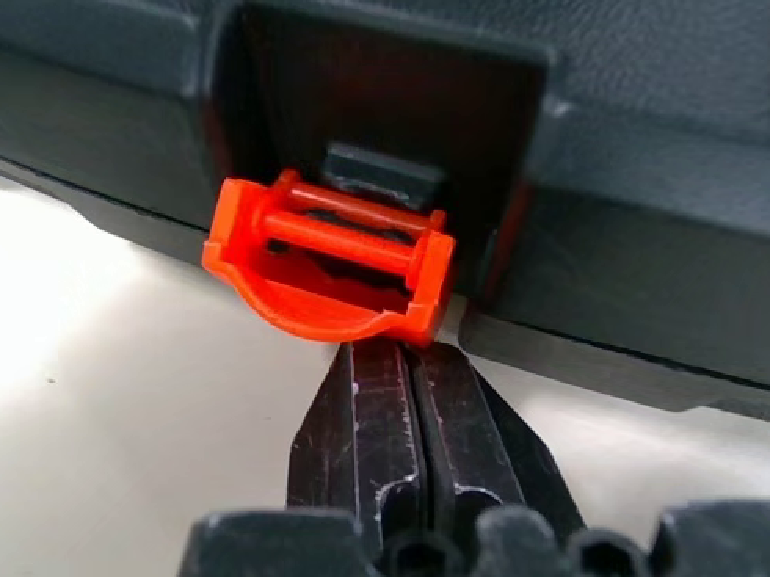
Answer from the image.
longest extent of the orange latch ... 0.026 meters.
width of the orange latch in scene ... 0.017 meters.
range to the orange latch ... 0.075 meters.
